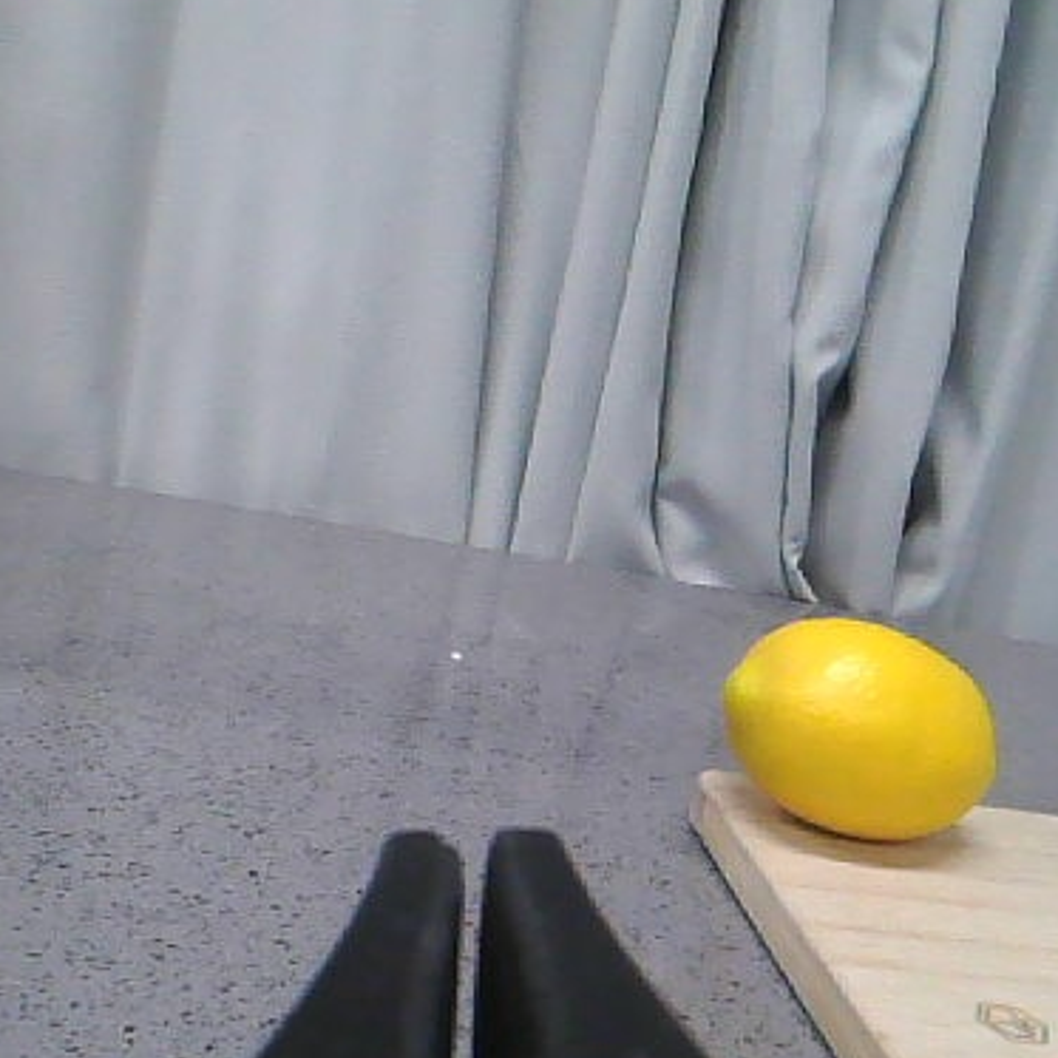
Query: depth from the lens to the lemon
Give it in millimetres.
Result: It's 398 mm away.
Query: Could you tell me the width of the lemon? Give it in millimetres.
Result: 78 mm
